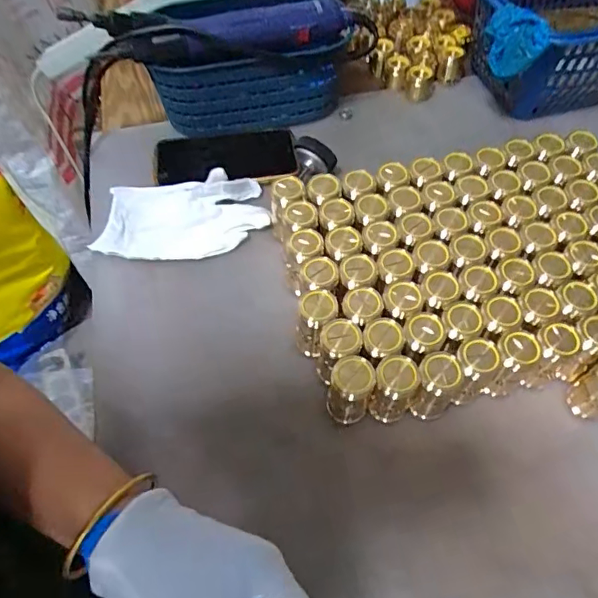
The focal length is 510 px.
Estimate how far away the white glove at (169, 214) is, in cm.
49.6
